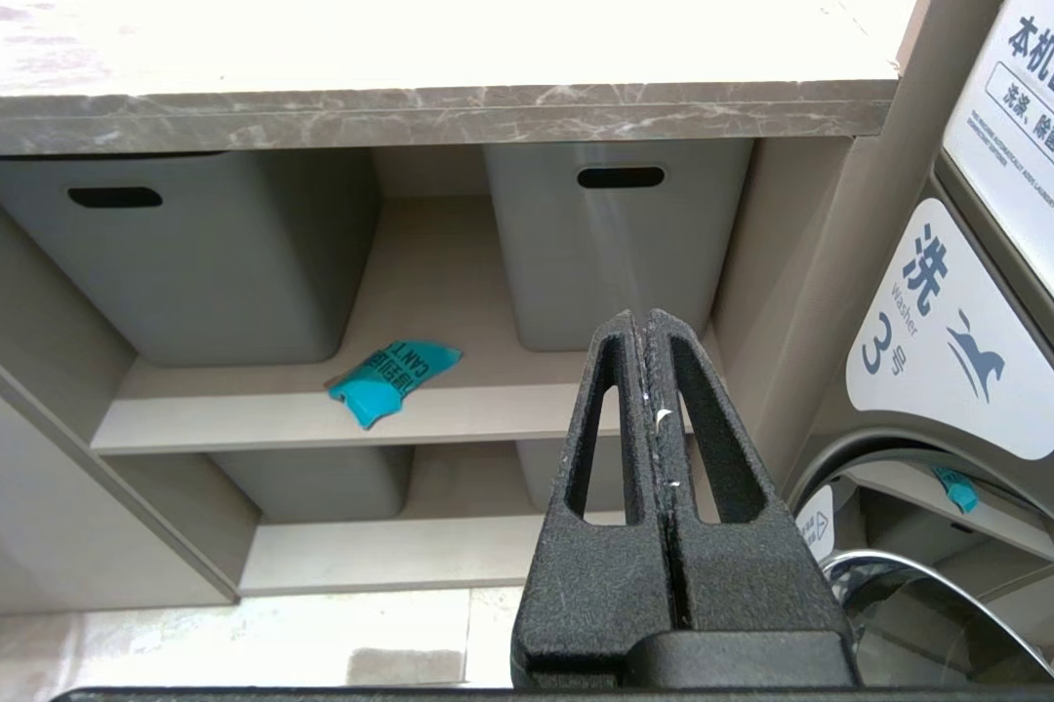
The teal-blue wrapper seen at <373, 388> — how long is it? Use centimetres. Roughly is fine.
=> 13
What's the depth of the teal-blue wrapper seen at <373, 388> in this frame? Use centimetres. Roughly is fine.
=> 71
